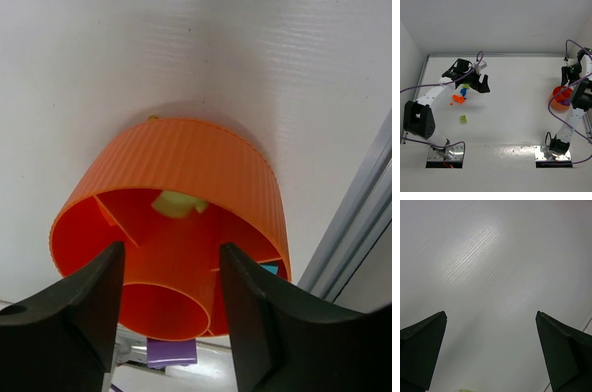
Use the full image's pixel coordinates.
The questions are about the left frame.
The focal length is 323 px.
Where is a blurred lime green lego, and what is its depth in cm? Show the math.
Location: (176, 203)
Opposite edges: (153, 201), (204, 210)
Apparent size = √((204 − 153)² + (210 − 201)²) = 52 px
Real size ≈ 3.2 cm
Distance from the camera = focal length × real size ÷ apparent size = 323 × 3.2 ÷ 52 = 19.9 cm
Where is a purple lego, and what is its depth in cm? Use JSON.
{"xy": [171, 353], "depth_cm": 20.3}
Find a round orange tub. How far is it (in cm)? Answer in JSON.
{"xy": [180, 167], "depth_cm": 16.0}
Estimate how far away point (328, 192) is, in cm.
25.0
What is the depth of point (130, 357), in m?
0.462
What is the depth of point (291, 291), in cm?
8.7
